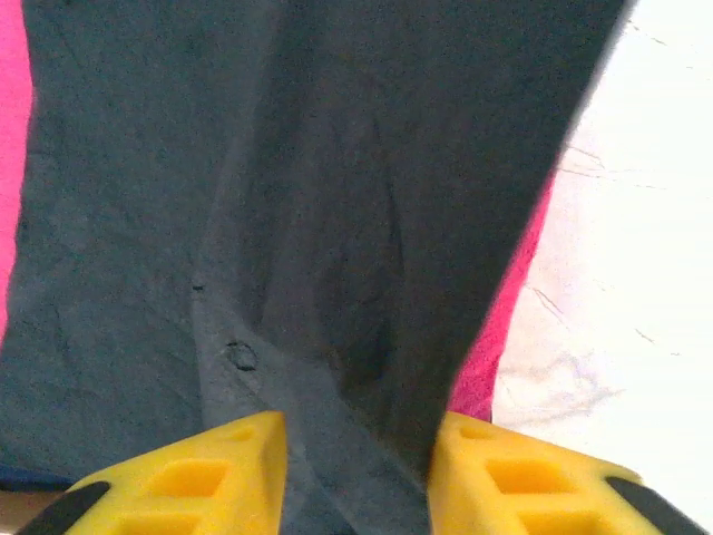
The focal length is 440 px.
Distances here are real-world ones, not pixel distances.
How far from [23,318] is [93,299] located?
0.102 feet

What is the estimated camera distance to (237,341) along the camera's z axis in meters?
0.19

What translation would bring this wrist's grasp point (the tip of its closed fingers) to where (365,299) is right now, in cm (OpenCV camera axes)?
(0.6, -2.3, 8.7)

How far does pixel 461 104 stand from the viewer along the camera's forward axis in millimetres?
173

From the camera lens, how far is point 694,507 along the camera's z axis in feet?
0.65

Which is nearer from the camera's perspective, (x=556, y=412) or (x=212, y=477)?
(x=212, y=477)

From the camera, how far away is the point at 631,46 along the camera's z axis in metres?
0.18

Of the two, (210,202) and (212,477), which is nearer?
(212,477)

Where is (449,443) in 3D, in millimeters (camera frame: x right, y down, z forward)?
(17, 30, 75)

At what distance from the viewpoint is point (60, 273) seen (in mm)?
201

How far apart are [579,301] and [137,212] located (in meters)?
0.20

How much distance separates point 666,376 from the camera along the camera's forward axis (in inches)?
7.56

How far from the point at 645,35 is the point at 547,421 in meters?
0.17

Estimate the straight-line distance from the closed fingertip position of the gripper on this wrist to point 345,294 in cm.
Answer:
9.5

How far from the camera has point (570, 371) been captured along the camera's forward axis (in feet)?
0.64

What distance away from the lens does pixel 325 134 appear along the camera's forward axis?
7.38 inches

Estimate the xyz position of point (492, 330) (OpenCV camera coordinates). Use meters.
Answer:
(0.063, 0.027, 0.194)

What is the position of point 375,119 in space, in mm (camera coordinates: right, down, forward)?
(11, -63, 185)

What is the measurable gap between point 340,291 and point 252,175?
0.06m

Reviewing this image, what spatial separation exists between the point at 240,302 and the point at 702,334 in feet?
0.67

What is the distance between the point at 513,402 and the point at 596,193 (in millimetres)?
100

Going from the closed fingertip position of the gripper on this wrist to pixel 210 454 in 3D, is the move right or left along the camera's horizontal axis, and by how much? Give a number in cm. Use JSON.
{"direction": "left", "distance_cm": 2.4}

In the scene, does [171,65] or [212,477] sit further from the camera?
[171,65]

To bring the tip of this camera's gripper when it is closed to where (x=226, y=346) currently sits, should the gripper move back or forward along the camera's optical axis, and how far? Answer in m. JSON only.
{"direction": "forward", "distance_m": 0.102}

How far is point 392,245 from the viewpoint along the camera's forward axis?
0.18 m
